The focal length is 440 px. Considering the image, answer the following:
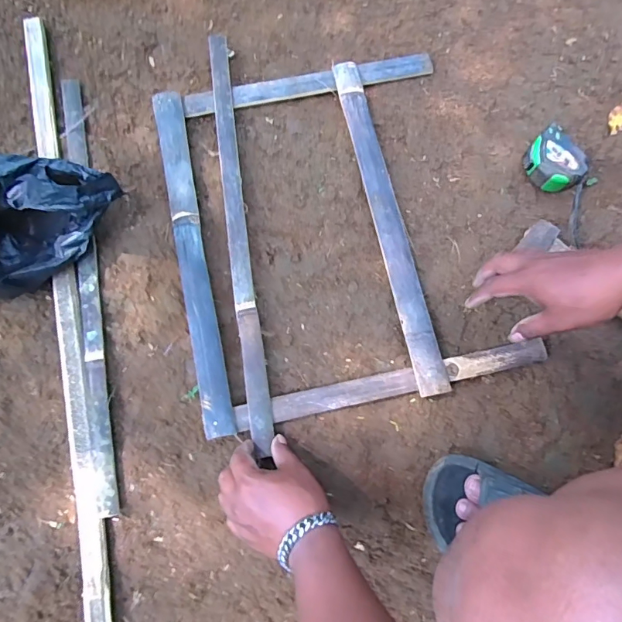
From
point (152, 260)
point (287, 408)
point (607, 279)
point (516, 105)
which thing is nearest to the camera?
point (607, 279)

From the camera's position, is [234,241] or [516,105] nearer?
[234,241]

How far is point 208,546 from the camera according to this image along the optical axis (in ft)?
1.691

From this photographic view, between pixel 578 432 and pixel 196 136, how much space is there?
2.071 ft

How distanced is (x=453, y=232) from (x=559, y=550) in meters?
0.485

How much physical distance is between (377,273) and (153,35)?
49.2 cm

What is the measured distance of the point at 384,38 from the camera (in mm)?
670

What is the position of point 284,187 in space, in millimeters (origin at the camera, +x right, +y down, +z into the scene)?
(-37, -170, 609)

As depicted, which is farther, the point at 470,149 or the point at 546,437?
the point at 470,149

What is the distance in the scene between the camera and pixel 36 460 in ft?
1.754

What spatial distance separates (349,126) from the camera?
61.4 centimetres

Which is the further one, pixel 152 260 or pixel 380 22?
pixel 380 22

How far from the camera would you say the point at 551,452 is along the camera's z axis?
20.78 inches

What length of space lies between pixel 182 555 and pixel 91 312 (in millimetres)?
314

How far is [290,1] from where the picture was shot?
0.683m

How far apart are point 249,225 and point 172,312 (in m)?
0.155

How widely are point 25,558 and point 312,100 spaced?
0.688m

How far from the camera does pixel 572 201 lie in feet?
1.975

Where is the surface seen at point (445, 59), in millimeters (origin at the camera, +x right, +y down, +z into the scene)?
(204, -380, 666)

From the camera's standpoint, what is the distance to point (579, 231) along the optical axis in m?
0.598

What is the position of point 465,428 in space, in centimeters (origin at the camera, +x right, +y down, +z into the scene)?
(19.0, 14.4, 54.2)

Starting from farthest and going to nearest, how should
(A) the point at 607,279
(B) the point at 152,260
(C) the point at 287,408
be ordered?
(B) the point at 152,260
(C) the point at 287,408
(A) the point at 607,279

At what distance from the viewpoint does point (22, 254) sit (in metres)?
0.564
